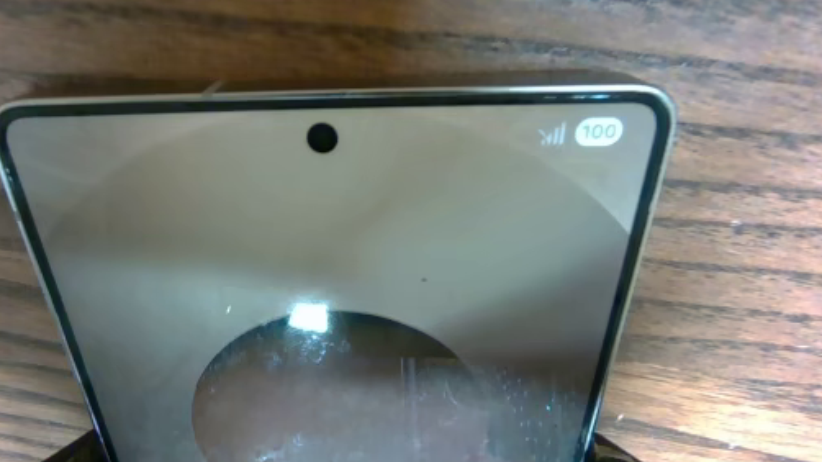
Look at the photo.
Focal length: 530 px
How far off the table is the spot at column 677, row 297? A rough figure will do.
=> ~0 cm.
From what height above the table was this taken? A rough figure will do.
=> ~7 cm.
